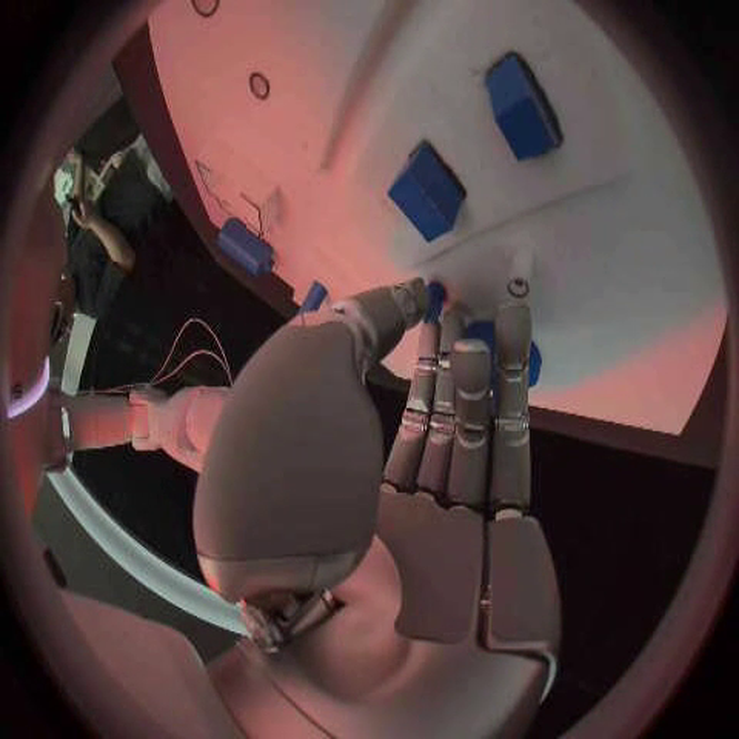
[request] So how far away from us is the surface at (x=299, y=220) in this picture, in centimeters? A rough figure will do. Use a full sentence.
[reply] Seen from the camera, the surface at (x=299, y=220) lies at a depth of 14 centimeters.
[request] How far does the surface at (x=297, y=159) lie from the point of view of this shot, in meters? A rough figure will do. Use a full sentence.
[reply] The estimated depth of the surface at (x=297, y=159) from the camera is 0.09 meters.
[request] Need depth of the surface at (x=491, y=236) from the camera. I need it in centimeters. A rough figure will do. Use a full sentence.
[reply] In camera coordinates, the surface at (x=491, y=236) has a depth of 7 centimeters.
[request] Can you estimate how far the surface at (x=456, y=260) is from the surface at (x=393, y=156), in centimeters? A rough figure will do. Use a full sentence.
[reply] The surface at (x=393, y=156) and the surface at (x=456, y=260) are 5 centimeters apart.
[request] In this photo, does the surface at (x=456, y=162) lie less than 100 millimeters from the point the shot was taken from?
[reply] yes
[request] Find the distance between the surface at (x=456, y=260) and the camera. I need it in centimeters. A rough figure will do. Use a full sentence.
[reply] From the viewpoint of this photo, the surface at (x=456, y=260) is 10 centimeters away.
